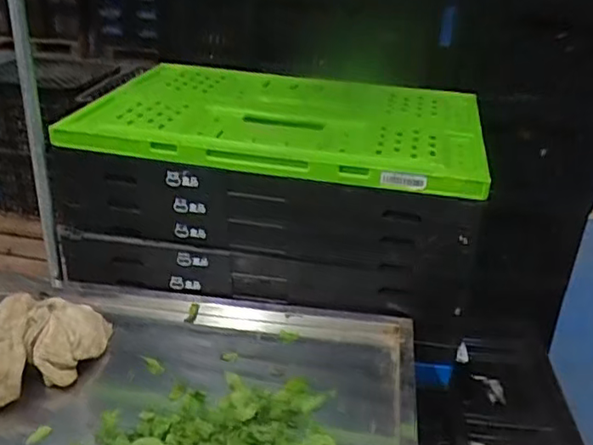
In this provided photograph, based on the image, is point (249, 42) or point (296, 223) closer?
point (296, 223)

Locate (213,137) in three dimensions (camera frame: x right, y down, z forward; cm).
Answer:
(-11.2, -11.5, 83.3)

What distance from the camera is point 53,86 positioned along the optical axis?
1.99 metres

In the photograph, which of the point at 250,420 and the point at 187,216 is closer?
the point at 250,420

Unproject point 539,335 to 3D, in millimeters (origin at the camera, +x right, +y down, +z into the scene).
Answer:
(513, 238, 1307)

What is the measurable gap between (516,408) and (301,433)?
589 mm

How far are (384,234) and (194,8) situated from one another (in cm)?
63.0

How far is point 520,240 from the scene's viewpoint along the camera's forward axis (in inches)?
57.20

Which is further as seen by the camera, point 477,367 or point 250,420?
point 477,367

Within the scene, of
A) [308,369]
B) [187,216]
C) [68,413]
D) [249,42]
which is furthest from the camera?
[249,42]

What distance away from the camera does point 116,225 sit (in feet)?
2.84

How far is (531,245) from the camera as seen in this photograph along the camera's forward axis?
1.47 metres

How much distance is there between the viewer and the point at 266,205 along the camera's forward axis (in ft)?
2.69

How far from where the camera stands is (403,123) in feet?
3.05

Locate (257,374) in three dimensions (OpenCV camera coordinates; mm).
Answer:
(-61, 242, 981)

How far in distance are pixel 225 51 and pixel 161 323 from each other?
59.2 cm

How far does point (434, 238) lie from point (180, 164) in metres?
0.35

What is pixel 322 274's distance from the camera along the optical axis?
861mm

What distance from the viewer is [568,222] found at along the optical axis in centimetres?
150.5

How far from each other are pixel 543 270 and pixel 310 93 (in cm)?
82.9

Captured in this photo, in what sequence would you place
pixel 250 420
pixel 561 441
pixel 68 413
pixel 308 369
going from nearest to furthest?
pixel 250 420, pixel 68 413, pixel 308 369, pixel 561 441

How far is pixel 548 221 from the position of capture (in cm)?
146.3

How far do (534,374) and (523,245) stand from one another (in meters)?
0.35
